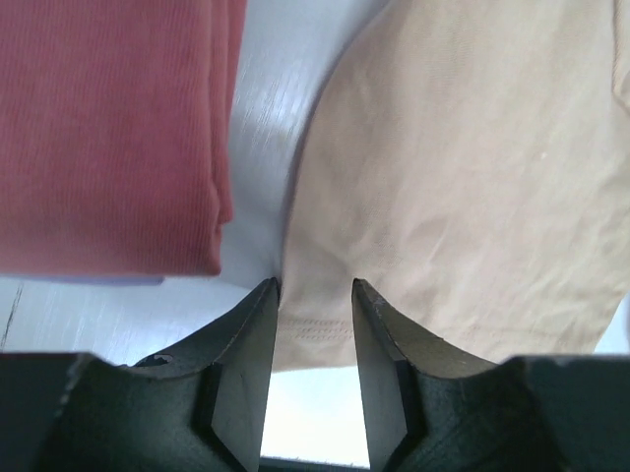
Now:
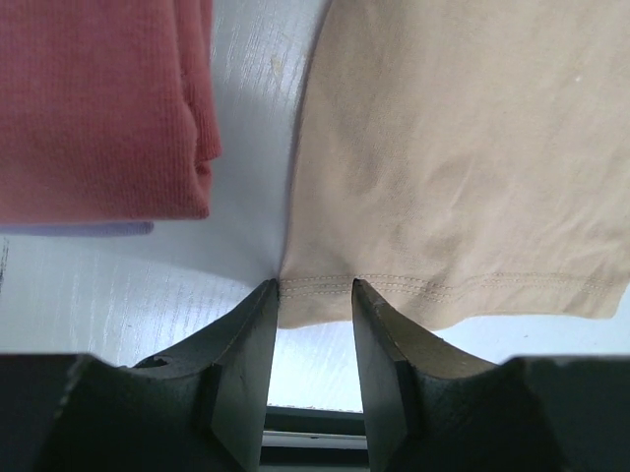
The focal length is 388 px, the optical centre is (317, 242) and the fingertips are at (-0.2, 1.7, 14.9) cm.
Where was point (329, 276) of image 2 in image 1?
[313, 320]
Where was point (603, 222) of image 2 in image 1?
[572, 283]
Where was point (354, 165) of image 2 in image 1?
[343, 219]
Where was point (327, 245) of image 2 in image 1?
[316, 293]
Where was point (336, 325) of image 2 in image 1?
[318, 372]
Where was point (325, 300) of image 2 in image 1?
[308, 345]
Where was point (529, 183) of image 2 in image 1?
[502, 244]
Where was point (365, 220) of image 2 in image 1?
[350, 270]
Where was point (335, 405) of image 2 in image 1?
[320, 457]
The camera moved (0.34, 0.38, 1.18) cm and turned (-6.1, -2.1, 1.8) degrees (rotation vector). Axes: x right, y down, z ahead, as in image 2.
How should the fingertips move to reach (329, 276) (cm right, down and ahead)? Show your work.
Match in image 1: (313, 320)
Lens distortion: small
With the camera's turn undone = (313, 320) rotated by (6.1, 2.1, -1.8) degrees = (329, 278)
Disparity in y = 278 - 276 = 2 px, too small to triangulate
Estimated depth ≈ 14.8 cm
Right of the camera = (x - centre x) × depth / focal length = (329 - 317) × 14.8 / 388 = 0.5 cm
Down from the camera = (y - centre y) × depth / focal length = (276 - 242) × 14.8 / 388 = 1.3 cm
Offset = (right, down, depth) - fingertips = (0.5, 1.3, 14.8) - (-0.2, 1.7, 14.9) = (0.7, -0.4, -0.1) cm
Would closing now pinch that exact spot? yes
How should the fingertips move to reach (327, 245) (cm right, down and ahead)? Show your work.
Match in image 1: (316, 293)
Lens distortion: small
With the camera's turn undone = (316, 293) rotated by (6.1, 2.1, -1.8) degrees = (331, 251)
Disparity in y = 251 - 245 = 6 px, too small to triangulate
Estimated depth ≈ 14.2 cm
Right of the camera = (x - centre x) × depth / focal length = (327 - 317) × 14.2 / 388 = 0.4 cm
Down from the camera = (y - centre y) × depth / focal length = (245 - 242) × 14.2 / 388 = 0.1 cm
Offset = (right, down, depth) - fingertips = (0.4, 0.1, 14.2) - (-0.2, 1.7, 14.9) = (0.6, -1.6, -0.7) cm
Would closing now pinch that exact spot? maybe
